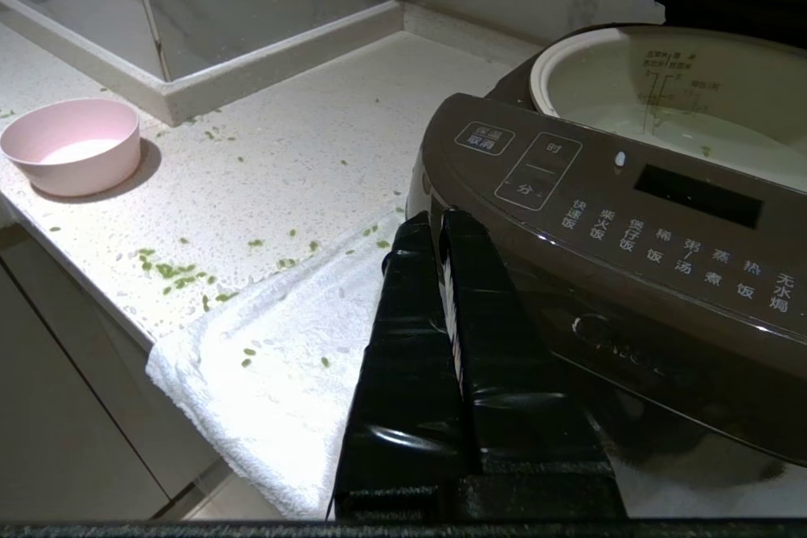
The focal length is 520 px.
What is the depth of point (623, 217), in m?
0.187
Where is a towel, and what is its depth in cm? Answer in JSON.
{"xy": [256, 370], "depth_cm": 35.3}
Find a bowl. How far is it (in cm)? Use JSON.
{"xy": [70, 142], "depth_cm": 54.3}
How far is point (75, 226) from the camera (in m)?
0.459
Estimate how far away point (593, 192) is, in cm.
19.6
